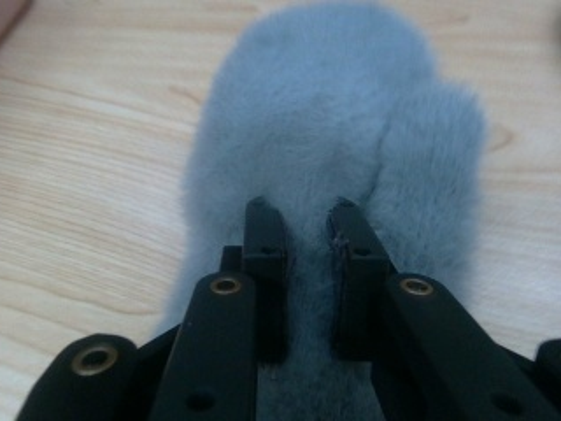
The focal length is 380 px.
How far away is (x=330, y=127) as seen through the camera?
0.107 m

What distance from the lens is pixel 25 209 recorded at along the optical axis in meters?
0.149

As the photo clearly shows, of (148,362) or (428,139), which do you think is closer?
(148,362)

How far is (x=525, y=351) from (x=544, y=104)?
0.095m

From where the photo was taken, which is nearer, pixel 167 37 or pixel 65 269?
pixel 65 269

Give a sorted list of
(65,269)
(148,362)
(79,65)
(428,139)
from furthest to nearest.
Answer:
(79,65) > (65,269) > (428,139) > (148,362)

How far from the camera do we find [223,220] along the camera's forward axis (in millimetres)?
113

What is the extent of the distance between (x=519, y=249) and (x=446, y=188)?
4.1 centimetres

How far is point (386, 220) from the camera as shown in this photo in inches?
4.20

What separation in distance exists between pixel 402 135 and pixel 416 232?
28mm

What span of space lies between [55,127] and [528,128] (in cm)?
19.7

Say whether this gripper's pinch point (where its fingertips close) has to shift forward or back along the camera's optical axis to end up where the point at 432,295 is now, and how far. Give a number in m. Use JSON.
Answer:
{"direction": "back", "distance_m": 0.042}

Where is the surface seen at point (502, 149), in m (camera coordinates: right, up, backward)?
(0.081, 0.022, -0.144)

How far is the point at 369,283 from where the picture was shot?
0.254 ft

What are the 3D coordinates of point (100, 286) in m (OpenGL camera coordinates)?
(-0.064, -0.027, -0.132)

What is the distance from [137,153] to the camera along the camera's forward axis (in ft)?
0.517

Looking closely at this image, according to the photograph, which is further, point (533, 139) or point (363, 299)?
point (533, 139)

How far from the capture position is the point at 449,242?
0.104 m

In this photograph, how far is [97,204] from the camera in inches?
5.82

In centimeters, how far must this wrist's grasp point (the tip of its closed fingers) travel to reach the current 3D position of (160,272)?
5.2

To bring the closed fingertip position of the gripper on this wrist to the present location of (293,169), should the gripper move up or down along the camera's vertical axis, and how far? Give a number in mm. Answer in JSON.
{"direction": "up", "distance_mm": 18}

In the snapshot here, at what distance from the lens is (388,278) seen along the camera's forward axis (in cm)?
7.6

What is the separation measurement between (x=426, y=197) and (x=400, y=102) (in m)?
0.031

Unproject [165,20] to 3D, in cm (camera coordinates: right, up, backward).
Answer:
(-6.0, 9.9, -19.5)

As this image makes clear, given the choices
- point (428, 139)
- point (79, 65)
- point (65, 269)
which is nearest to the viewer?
point (428, 139)

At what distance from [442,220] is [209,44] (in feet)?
0.456

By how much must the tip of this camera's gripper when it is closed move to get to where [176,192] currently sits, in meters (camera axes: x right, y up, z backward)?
(-0.044, 0.014, -0.035)
